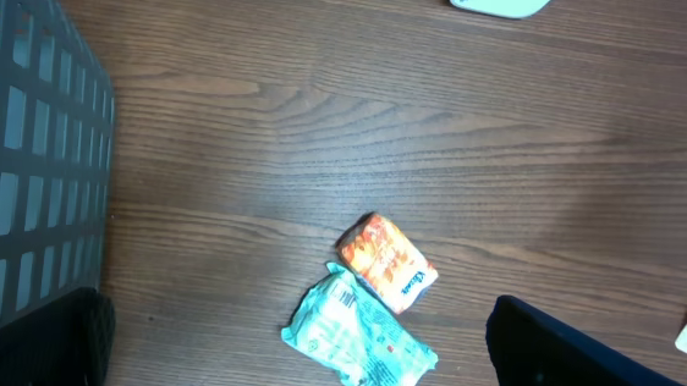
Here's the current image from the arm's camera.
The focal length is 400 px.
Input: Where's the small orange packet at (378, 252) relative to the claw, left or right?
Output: right
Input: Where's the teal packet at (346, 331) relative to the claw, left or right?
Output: right
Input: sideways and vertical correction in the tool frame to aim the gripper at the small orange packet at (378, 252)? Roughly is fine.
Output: right by 0.07m, down by 0.14m
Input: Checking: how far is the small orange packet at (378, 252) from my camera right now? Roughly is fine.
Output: 0.34m
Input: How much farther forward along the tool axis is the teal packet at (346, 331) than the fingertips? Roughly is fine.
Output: 0.17m
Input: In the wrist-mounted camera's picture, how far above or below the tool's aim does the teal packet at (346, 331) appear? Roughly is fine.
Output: down by 0.20m
